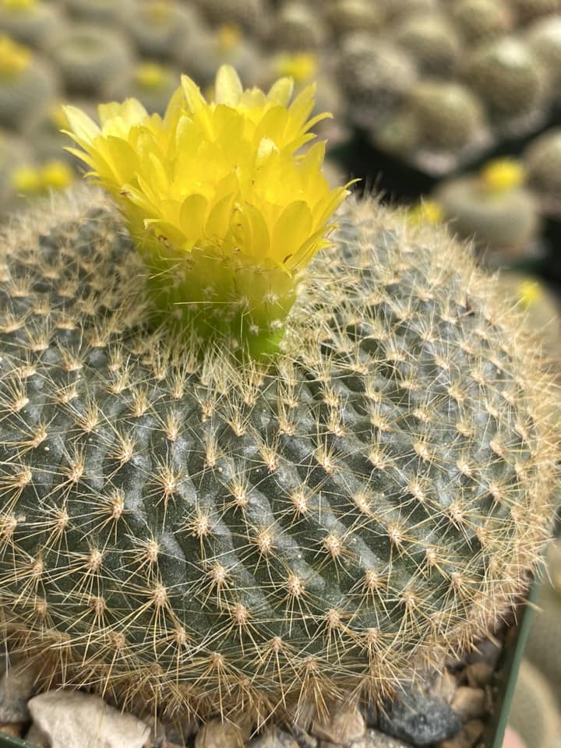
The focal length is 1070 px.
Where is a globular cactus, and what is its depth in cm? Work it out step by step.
Pixel: (492, 209)
Edge pixels: (446, 181), (535, 235)
Size in the image = √((535 - 446)² + (235 - 181)²) = 104 px
Physical size ≈ 5.5 cm
Depth = focal length × physical size / size in the image = 1070 × 5.5 / 104 = 56.6 cm
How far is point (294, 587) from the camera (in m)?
0.265
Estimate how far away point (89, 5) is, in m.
0.652
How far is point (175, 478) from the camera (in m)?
0.269
